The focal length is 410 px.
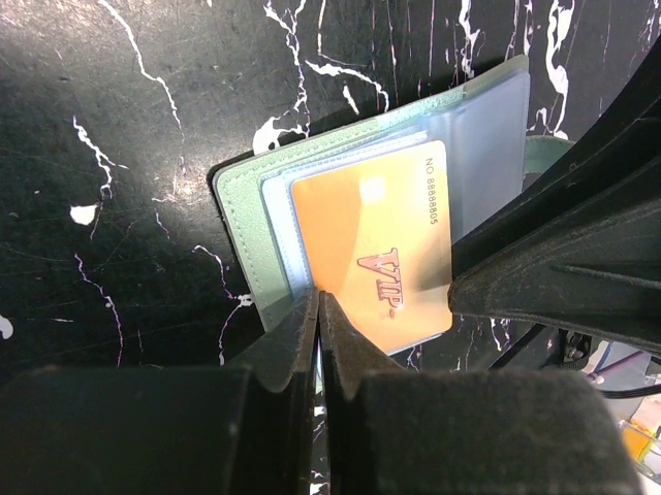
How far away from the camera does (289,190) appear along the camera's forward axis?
12.7 cm

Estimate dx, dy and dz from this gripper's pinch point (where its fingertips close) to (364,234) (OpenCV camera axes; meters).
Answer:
(0.016, -0.024, -0.009)

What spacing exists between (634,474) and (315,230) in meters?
0.112

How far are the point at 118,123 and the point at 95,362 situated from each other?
0.222ft

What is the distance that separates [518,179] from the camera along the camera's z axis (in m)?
0.191

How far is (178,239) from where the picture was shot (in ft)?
0.391

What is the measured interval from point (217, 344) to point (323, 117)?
8.6 centimetres

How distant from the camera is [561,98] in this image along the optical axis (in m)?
0.223

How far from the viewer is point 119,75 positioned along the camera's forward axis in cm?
9.8

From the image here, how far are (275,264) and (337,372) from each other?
0.221 feet

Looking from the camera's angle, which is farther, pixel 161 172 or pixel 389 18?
pixel 389 18

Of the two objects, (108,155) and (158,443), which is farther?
(108,155)

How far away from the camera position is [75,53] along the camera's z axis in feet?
0.300

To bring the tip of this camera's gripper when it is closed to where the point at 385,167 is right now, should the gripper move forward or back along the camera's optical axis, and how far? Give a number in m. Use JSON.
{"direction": "back", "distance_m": 0.018}

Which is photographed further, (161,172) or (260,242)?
(260,242)

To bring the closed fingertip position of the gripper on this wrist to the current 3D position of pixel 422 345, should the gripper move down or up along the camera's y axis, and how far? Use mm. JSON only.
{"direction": "down", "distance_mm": 33}

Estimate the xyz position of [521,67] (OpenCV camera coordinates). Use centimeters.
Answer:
(8.8, -8.1, 17.8)

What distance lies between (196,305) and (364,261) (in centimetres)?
5.9

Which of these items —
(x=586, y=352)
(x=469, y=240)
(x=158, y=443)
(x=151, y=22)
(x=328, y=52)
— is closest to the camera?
(x=158, y=443)

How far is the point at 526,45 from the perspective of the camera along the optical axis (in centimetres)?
19.0

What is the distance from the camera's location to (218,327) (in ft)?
0.449

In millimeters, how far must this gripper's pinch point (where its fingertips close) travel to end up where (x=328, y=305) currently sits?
27

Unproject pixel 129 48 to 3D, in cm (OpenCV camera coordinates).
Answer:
(-4.7, -4.9, 9.7)

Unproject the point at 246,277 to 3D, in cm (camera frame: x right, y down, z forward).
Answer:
(-2.6, 0.9, 13.5)

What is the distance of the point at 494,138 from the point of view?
0.167m

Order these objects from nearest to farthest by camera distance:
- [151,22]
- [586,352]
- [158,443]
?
[158,443] → [151,22] → [586,352]
